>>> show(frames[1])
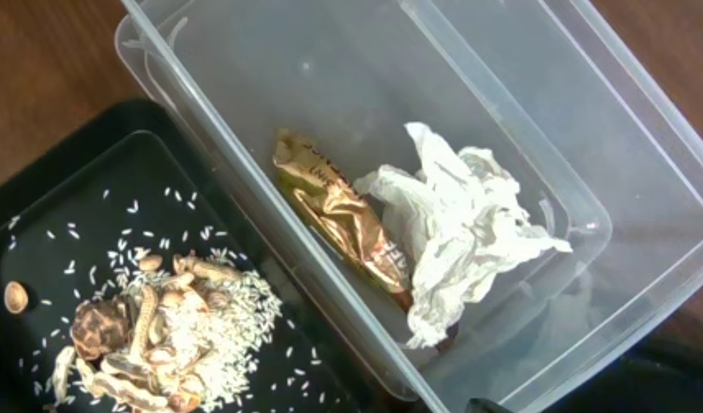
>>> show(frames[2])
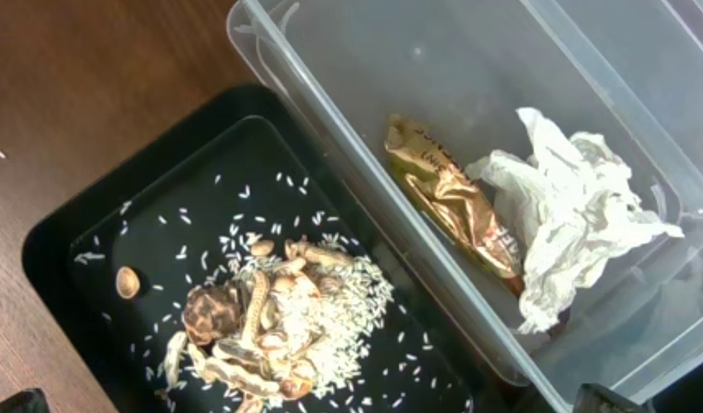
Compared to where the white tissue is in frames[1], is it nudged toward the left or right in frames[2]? right
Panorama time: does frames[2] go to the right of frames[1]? no
